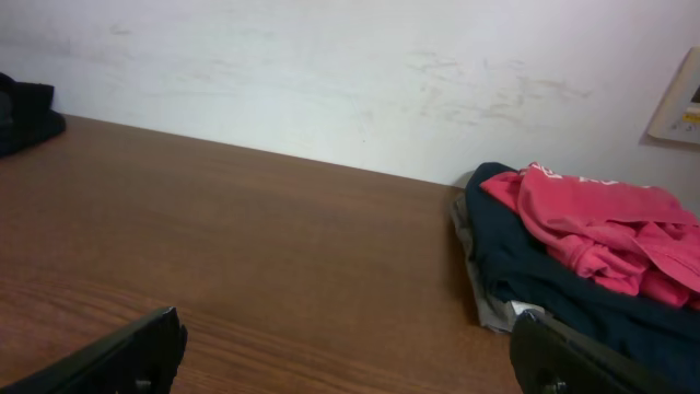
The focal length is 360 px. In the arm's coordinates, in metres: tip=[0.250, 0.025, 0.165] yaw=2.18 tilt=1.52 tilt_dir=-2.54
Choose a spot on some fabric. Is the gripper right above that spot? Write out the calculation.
Fabric: at (648, 329)
Spot straight below the gripper: below the picture
Error right in the picture ≈ 0.265 m
Error up in the picture ≈ 0.140 m
Picture right, in the arm's axes = (cos(yaw), sin(yaw)) = (cos(2.18), sin(2.18)) = (-0.572, 0.820)
Picture up, in the arm's axes = (-sin(yaw), cos(yaw)) = (-0.820, -0.572)
Move = error right × picture right + error up × picture up = 0.265 × (-0.572, 0.820) + 0.140 × (-0.820, -0.572) = (-0.266, 0.137) m
Goal = tip + move = (0.250, 0.025) + (-0.266, 0.137) = (-0.016, 0.162) m
Distance to move = √((-0.266)² + 0.137²) = 0.299 m
Lined up (within 0.02 m)? 0.299 ≥ 0.02, so no
